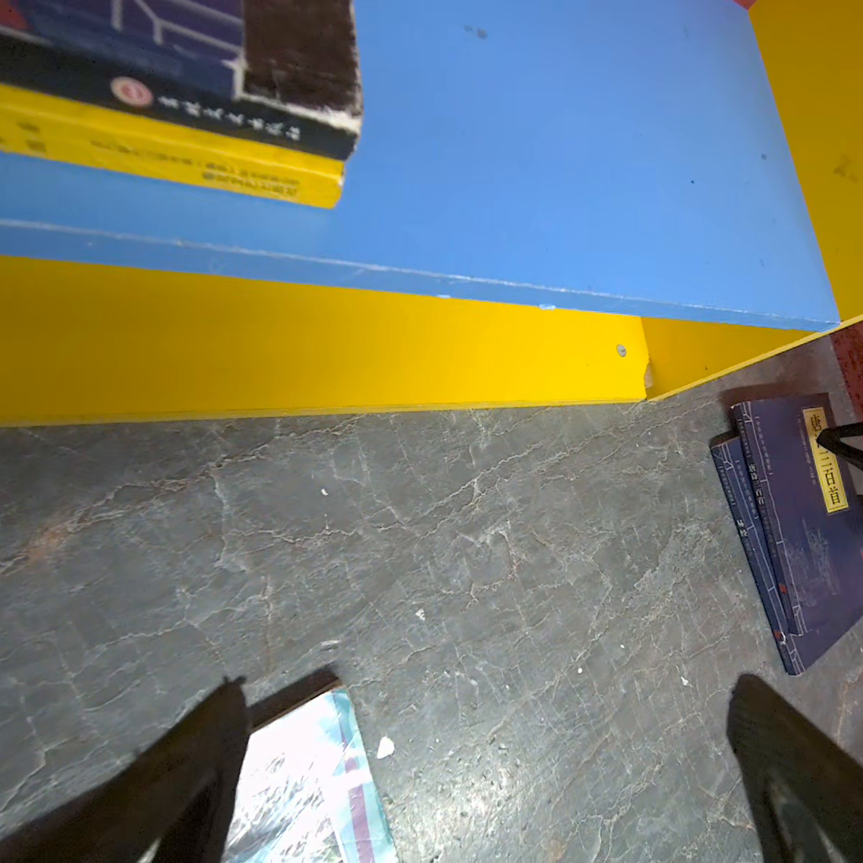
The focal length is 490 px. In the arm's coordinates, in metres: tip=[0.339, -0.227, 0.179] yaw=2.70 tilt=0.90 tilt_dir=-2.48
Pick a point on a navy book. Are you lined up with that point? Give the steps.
Navy book: pixel (804, 490)
Where the gripper would land if it went straight down: (312, 644)
Error right in the image ~ 0.405 m
Error up in the image ~ 0.103 m
Image right, in the arm's axes = (cos(yaw), sin(yaw)) = (cos(2.70), sin(2.70)) = (-0.904, 0.427)
Image up, in the arm's axes = (-sin(yaw), cos(yaw)) = (-0.427, -0.904)
Move = error right * image right + error up * image up = 0.405 * (-0.904, 0.427) + 0.103 * (-0.427, -0.904) = (-0.410, 0.080) m
Target = tip + move = (0.339, -0.227) + (-0.410, 0.080) = (-0.071, -0.147) m
Distance to move = sqrt((-0.410)**2 + 0.080**2) = 0.418 m
Lined up (within 0.02 m)? 0.418 >= 0.02, so no
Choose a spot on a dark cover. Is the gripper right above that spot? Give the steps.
Dark cover: pixel (247, 70)
Where the gripper would land if it went straight down: (312, 644)
Error right in the image ~ -0.057 m
Error up in the image ~ 0.111 m
Image right, in the arm's axes = (cos(yaw), sin(yaw)) = (cos(2.70), sin(2.70)) = (-0.904, 0.427)
Image up, in the arm's axes = (-sin(yaw), cos(yaw)) = (-0.427, -0.904)
Move = error right * image right + error up * image up = -0.057 * (-0.904, 0.427) + 0.111 * (-0.427, -0.904) = (0.004, -0.125) m
Target = tip + move = (0.339, -0.227) + (0.004, -0.125) = (0.343, -0.352) m
Distance to move = sqrt(0.004**2 + (-0.125)**2) = 0.125 m
Lined up (within 0.02 m)? 0.125 >= 0.02, so no
